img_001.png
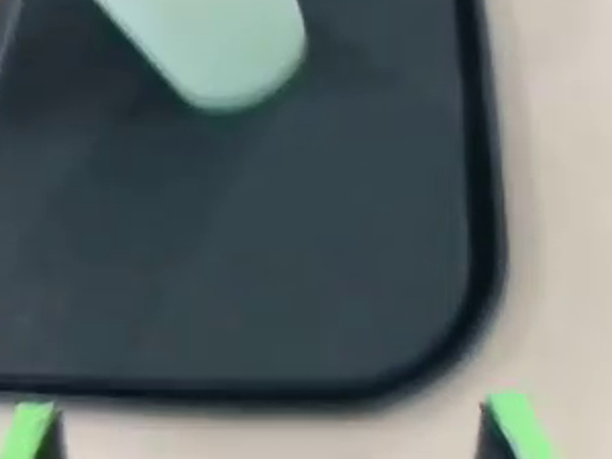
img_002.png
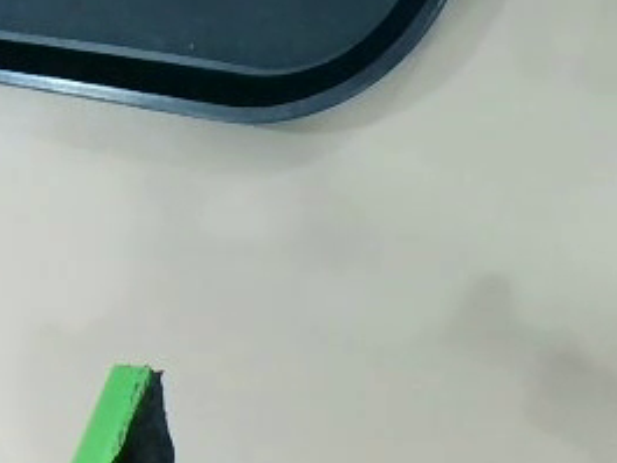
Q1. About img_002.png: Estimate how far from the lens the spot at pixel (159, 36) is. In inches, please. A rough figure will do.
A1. 10 inches

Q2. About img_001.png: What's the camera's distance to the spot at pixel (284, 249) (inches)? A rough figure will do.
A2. 11 inches

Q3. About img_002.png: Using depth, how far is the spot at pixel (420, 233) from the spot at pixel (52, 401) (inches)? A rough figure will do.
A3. 5 inches

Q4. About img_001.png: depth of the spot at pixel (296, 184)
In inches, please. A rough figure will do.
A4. 11 inches

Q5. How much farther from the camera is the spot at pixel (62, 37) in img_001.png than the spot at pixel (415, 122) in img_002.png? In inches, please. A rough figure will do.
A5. 5 inches

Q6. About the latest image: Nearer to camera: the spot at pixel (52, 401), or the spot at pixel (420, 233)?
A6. The spot at pixel (420, 233)

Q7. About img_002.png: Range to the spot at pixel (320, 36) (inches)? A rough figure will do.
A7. 9 inches

